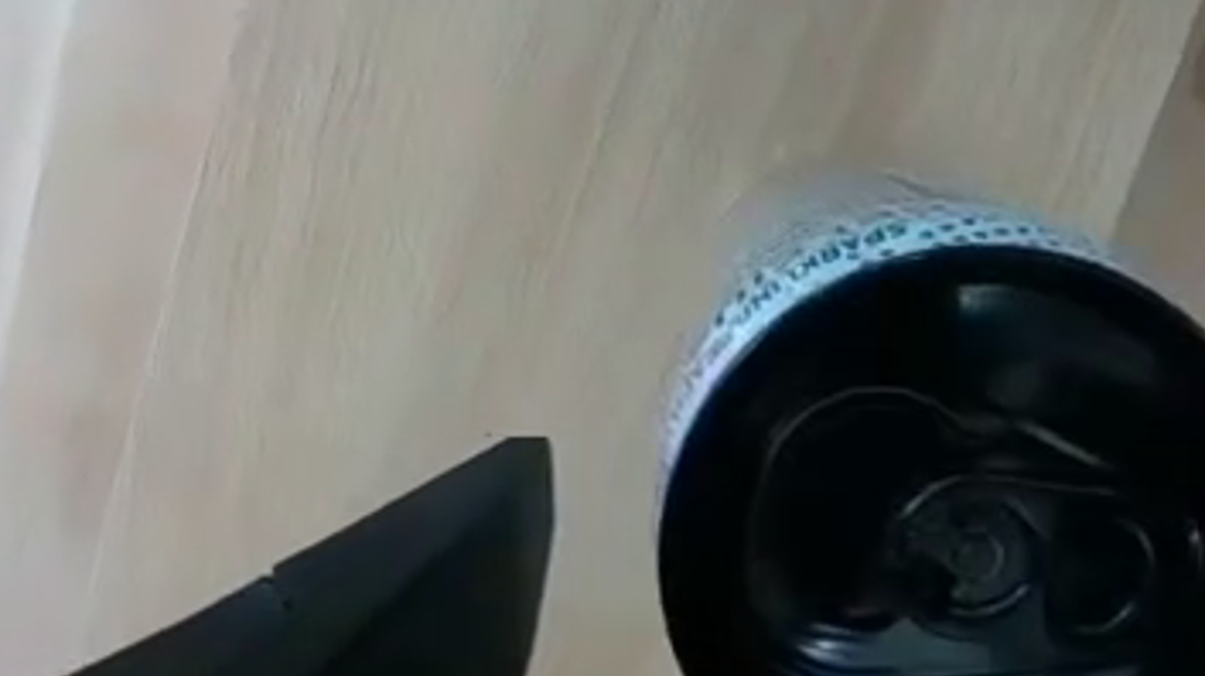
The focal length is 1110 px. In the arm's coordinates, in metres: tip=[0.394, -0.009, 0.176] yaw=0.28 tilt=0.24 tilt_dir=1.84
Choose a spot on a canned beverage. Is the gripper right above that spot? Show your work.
Canned beverage: at (974, 599)
Where the gripper would land: (873, 488)
Gap right in the image ≈ 0.008 m
Gap up in the image ≈ -0.008 m
Image right, in the arm's axes = (cos(yaw), sin(yaw)) = (cos(0.28), sin(0.28)) = (0.961, 0.276)
Image up, in the arm's axes = (-sin(yaw), cos(yaw)) = (-0.276, 0.961)
Move = gap right × image right + gap up × image up = 0.008 × (0.961, 0.276) + (-0.008) × (-0.276, 0.961) = (0.010, -0.005) m
Goal = tip + move = (0.394, -0.009) + (0.010, -0.005) = (0.404, -0.014) m
Length of the move = √(0.010² + (-0.005)²) = 0.011 m
Lined up (within 0.02 m)? 0.011 < 0.02, so yes
